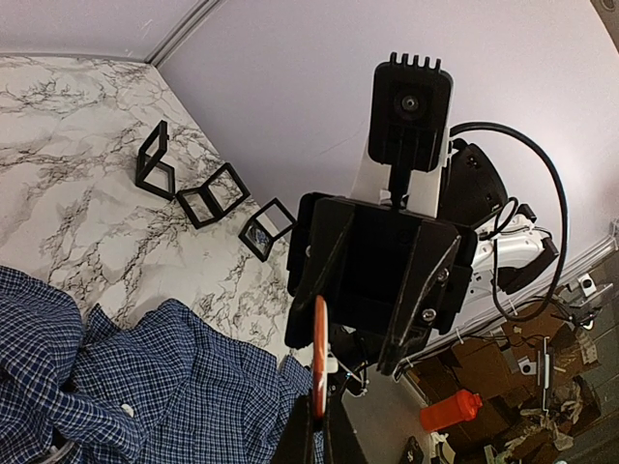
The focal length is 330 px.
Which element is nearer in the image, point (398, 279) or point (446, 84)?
point (446, 84)

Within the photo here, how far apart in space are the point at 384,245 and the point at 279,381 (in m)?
0.327

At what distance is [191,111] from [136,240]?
0.447m

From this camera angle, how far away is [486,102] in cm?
57.4

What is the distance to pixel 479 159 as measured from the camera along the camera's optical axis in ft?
0.712

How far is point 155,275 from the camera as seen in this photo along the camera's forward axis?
37.7 centimetres

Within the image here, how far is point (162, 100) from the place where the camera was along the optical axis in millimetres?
596

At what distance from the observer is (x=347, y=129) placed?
0.656 metres

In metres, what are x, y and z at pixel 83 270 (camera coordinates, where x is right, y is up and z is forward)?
(-0.251, -0.035, 0.290)

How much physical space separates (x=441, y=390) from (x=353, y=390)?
2.132 m

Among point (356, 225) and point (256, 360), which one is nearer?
point (356, 225)

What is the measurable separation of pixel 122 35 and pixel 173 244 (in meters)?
0.466

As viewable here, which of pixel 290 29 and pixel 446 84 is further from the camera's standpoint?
pixel 290 29

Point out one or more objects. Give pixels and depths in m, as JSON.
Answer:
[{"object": "brooch", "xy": [319, 338], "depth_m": 0.082}, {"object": "orange bottle", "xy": [450, 411], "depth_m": 0.745}]

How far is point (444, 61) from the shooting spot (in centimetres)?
56.1

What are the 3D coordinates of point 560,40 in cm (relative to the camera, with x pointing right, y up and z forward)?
(52.8, 42.8, 47.7)

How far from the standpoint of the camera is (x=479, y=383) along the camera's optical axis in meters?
2.214

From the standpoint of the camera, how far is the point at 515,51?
518 mm
